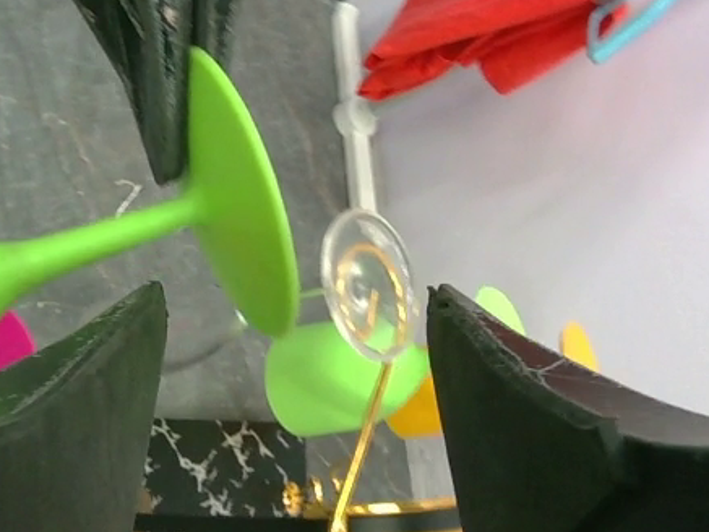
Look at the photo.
Can you tell how far the point at (2, 514) is from the camera?
Answer: 65 millimetres.
What's the distance to the point at (391, 119) from the camera position?
Answer: 869 millimetres.
how much farther is the point at (529, 252) compared to the point at (479, 487)
Answer: 622 millimetres.
depth from camera for the point at (167, 419)
Answer: 514 millimetres.
Can you estimate how far the point at (2, 514) is from the point at (391, 119)?
Answer: 841 millimetres.
Camera-wise, the point at (498, 261) or the point at (81, 420), which is closer?
Answer: The point at (81, 420).
Judging from the image, how far is the point at (167, 419) from the point at (479, 487)?
Answer: 448 millimetres.
